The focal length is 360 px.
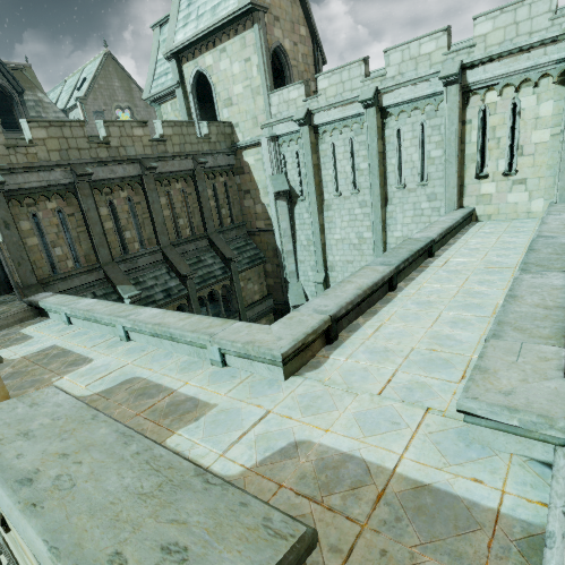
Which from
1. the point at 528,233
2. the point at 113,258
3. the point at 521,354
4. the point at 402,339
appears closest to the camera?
the point at 521,354

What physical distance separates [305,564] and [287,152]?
67.4 feet

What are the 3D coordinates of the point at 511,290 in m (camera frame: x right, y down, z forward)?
(3.93, 0.17, 6.51)

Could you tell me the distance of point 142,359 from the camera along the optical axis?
726 centimetres

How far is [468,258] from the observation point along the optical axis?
10759 mm

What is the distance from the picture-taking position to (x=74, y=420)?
83.3 inches

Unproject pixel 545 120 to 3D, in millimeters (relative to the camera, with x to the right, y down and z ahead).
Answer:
(9206, -5617, 13883)

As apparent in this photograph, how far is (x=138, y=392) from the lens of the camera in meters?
5.97

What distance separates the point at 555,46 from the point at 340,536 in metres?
16.3

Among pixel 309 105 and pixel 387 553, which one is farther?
pixel 309 105

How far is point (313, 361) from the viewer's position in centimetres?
621

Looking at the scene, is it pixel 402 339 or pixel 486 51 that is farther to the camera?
pixel 486 51

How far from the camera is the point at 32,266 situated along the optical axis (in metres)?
13.3

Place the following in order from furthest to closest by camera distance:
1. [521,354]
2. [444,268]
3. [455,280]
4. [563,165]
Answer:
[563,165], [444,268], [455,280], [521,354]

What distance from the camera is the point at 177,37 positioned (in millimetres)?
21486

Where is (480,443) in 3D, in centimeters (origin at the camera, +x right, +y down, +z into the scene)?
(213, 175, 390)

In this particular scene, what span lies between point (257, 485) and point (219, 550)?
283cm

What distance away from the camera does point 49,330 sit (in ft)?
33.3

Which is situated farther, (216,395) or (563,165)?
(563,165)

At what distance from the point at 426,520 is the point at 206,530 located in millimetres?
2697

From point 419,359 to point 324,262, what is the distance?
14.8 meters

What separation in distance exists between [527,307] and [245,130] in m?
18.7

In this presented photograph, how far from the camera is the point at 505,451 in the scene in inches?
149
